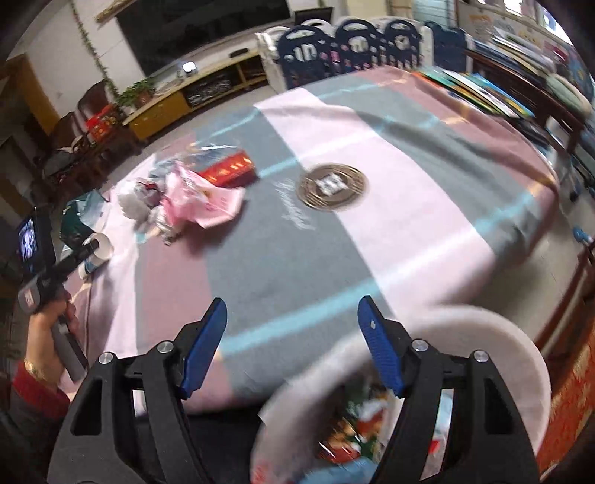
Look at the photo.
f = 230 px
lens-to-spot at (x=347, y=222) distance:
23.5 cm
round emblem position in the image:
(x=333, y=186)
